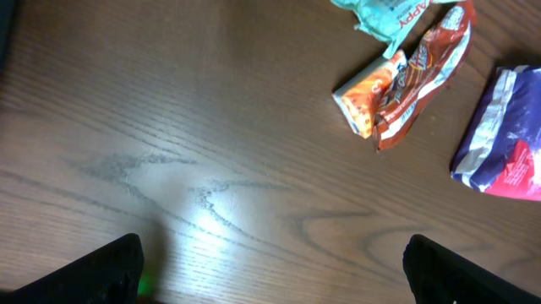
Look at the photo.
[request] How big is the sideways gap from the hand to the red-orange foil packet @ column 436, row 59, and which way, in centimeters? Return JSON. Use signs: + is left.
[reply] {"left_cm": -15.2}
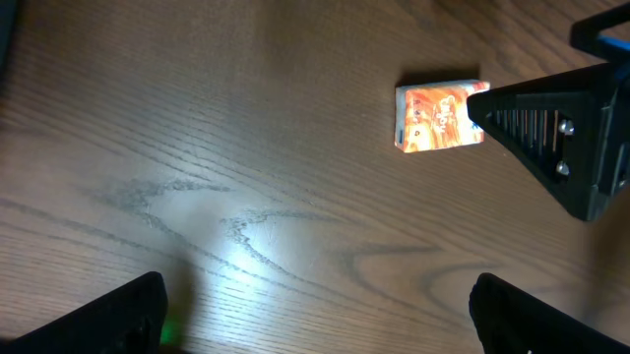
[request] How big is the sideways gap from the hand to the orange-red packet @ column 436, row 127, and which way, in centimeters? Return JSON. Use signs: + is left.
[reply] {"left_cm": -9.8}
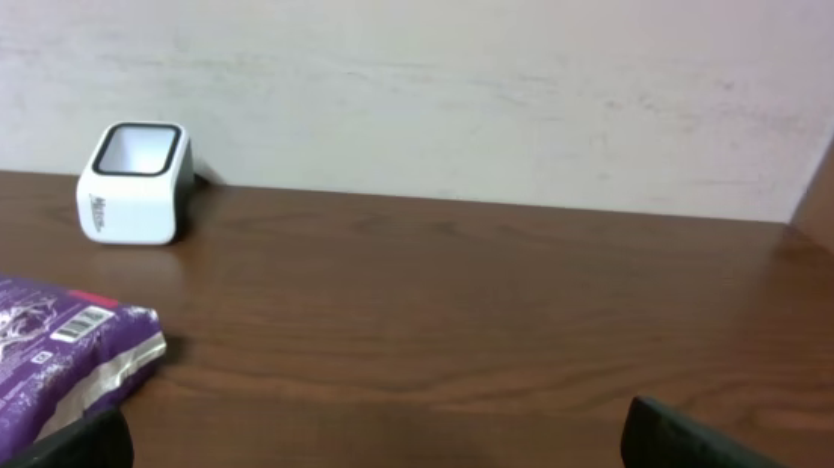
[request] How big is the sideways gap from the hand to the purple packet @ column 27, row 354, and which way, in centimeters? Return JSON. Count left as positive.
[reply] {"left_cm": 17.9}
